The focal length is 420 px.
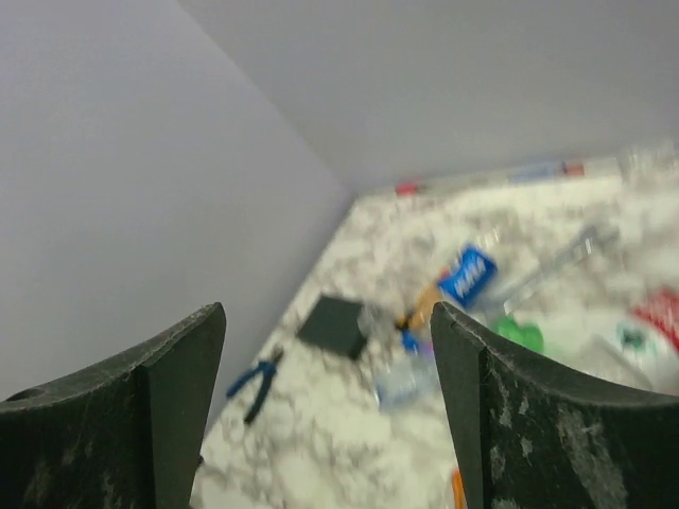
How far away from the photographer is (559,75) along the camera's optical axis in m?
0.55

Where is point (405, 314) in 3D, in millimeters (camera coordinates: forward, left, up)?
(668, -101, -91)

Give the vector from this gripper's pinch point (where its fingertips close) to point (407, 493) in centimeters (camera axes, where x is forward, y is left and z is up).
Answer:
(33.0, -8.1, -25.5)

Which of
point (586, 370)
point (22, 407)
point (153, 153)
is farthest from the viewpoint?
point (153, 153)

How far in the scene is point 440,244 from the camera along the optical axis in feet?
2.37

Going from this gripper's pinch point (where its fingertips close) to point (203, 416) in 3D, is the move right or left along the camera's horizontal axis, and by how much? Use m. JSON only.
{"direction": "left", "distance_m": 0.037}

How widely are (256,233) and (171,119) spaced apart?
0.921ft

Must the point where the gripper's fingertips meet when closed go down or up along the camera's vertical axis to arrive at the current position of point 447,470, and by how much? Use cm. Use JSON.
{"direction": "down", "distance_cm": 22.0}

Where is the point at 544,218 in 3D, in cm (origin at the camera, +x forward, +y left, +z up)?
(61.0, -29.8, 5.7)

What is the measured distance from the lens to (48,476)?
62mm

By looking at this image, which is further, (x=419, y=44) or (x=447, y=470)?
(x=419, y=44)

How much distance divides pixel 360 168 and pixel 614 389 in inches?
36.31

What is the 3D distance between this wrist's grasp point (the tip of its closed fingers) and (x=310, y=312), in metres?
0.65

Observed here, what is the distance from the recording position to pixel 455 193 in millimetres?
785

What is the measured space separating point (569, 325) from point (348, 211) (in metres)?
0.66

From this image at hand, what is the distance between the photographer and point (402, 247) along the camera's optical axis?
78.4 centimetres

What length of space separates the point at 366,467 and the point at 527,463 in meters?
0.52

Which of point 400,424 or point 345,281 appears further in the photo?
point 345,281

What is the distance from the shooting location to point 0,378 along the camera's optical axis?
25.22 inches

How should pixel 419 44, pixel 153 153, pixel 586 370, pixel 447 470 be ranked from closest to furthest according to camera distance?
1. pixel 586 370
2. pixel 447 470
3. pixel 419 44
4. pixel 153 153

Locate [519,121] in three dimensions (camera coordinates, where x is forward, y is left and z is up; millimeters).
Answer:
(644, -275, 212)

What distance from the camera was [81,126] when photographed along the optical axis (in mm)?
702

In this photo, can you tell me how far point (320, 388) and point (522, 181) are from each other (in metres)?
0.48

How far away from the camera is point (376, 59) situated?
688mm

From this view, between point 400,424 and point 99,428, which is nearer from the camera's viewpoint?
point 99,428

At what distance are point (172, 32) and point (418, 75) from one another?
1.599 ft

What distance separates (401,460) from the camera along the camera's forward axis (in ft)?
1.67
